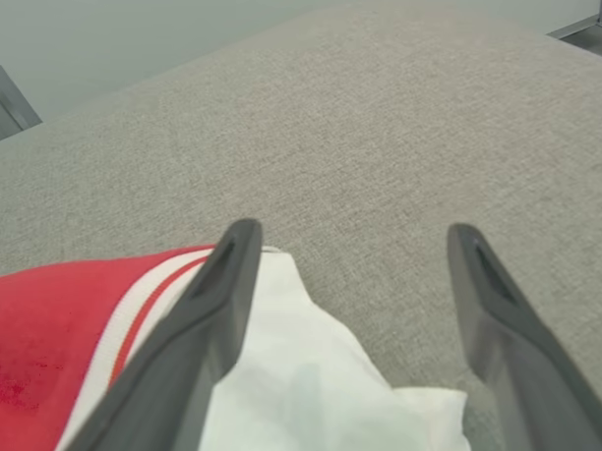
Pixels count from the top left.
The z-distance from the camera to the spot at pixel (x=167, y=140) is 29.8 cm.
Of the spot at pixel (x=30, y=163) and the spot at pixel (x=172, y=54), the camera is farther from the spot at pixel (x=172, y=54).
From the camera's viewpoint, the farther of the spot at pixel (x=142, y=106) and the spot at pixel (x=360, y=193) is the spot at pixel (x=142, y=106).
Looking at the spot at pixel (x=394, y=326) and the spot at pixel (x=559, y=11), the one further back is the spot at pixel (x=559, y=11).
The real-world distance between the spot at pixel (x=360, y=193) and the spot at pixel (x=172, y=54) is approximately 56.2 cm.
